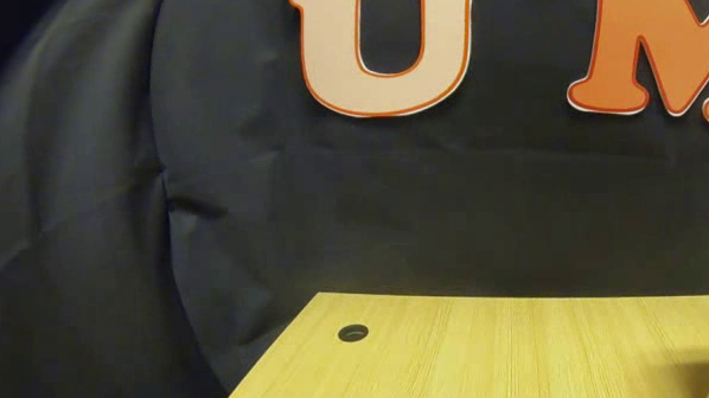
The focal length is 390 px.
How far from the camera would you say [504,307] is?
22.85 inches

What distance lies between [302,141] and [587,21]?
453mm

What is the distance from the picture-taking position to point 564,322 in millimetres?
510

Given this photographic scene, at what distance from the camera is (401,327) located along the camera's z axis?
23.29 inches

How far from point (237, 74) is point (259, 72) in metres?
0.036

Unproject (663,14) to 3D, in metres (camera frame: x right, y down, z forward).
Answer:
(0.375, -0.334, 0.342)

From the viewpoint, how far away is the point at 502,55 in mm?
453

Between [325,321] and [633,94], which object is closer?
[633,94]

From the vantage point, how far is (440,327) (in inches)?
22.60

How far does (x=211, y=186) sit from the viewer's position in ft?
1.896

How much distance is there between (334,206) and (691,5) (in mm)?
657

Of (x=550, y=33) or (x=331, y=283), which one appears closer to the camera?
(x=550, y=33)

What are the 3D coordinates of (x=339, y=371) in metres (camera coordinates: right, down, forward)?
(-0.041, 0.288, 0.523)

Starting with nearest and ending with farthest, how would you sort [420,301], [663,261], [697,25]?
[697,25] < [663,261] < [420,301]

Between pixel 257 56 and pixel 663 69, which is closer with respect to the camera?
pixel 663 69

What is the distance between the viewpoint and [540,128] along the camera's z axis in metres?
0.469

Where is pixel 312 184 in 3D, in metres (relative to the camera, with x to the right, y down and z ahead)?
(-0.069, -0.028, 0.609)

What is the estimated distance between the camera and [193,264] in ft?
1.869

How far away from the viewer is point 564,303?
0.545 m

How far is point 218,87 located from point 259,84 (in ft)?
0.223

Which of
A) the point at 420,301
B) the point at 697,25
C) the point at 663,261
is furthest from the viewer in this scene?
the point at 420,301

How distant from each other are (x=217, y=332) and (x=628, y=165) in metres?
0.726

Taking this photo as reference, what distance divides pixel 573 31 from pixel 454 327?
0.551 metres
